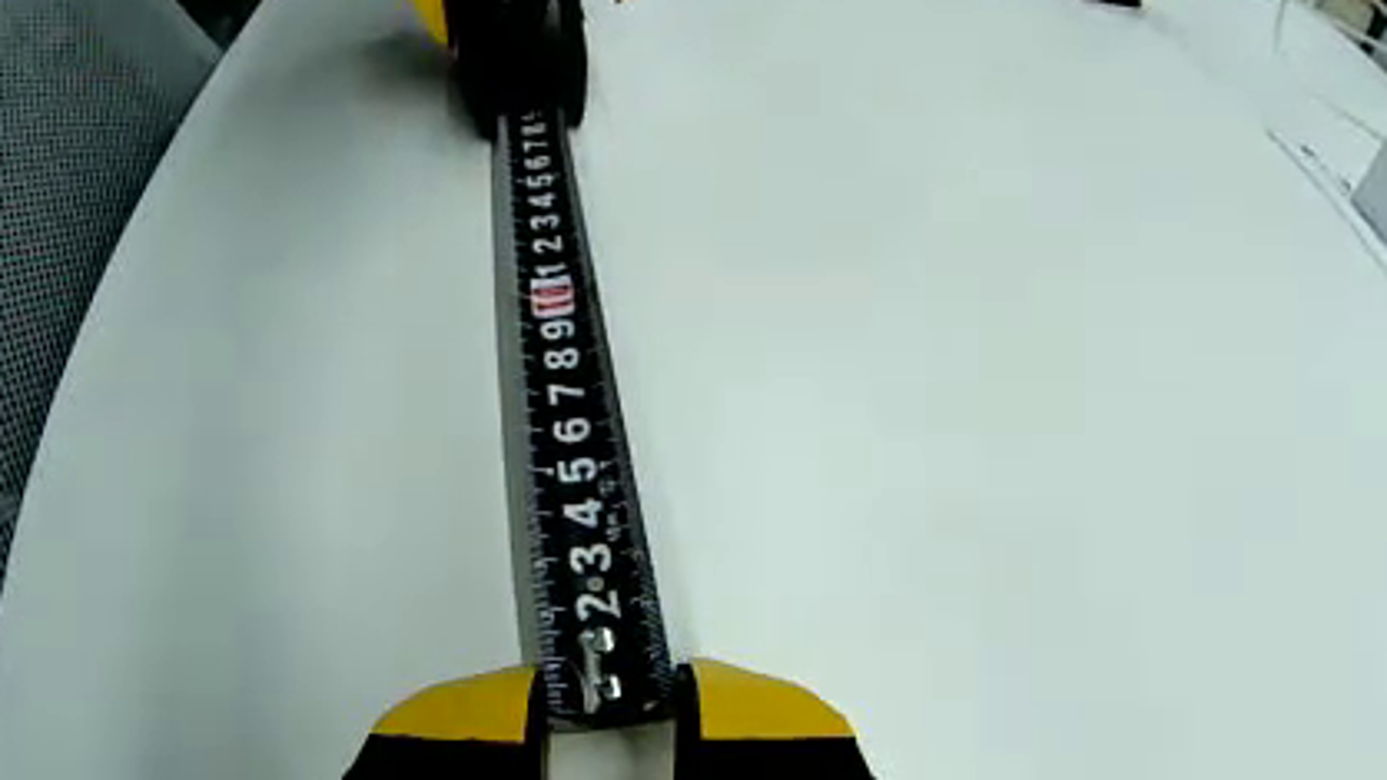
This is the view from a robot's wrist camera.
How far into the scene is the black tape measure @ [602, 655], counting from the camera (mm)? Depth: 117mm.
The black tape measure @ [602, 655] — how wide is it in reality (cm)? Maybe 2.4cm.
